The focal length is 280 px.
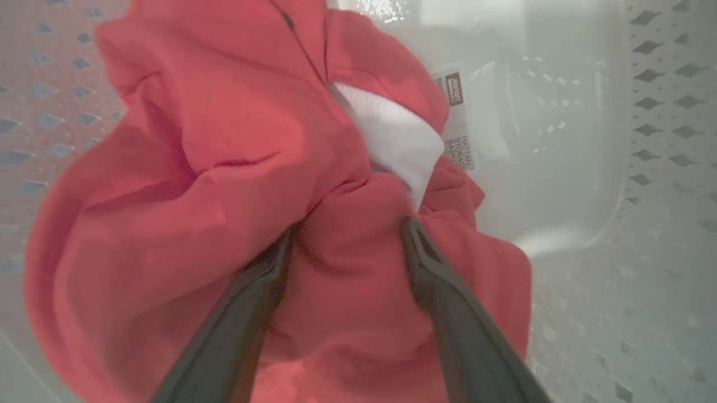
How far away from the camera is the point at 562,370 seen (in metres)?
0.215

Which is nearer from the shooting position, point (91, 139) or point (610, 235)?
point (91, 139)

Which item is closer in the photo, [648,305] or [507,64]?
[507,64]

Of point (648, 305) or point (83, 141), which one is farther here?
point (648, 305)

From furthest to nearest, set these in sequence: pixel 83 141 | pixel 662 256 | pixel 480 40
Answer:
pixel 662 256 > pixel 480 40 > pixel 83 141

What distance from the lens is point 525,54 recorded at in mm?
146

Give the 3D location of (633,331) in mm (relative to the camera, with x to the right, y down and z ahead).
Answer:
(210, 104, 197)

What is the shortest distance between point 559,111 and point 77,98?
24.0 centimetres

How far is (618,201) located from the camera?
6.75 inches

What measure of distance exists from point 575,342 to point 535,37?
8.71 inches

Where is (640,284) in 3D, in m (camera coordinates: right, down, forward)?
(0.202, 0.064, 0.186)

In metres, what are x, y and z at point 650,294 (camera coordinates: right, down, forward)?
(0.212, 0.072, 0.187)

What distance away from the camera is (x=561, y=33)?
0.127 meters

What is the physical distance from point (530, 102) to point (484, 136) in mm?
30

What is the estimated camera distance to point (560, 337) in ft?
0.678

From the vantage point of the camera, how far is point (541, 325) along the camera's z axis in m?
0.205

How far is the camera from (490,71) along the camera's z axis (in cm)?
15.7

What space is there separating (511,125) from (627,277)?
143mm

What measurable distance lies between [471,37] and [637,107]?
0.111 meters

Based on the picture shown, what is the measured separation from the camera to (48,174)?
0.115m

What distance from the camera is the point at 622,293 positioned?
0.623 ft

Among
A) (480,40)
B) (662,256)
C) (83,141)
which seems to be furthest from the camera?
(662,256)

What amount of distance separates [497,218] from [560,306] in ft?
0.299
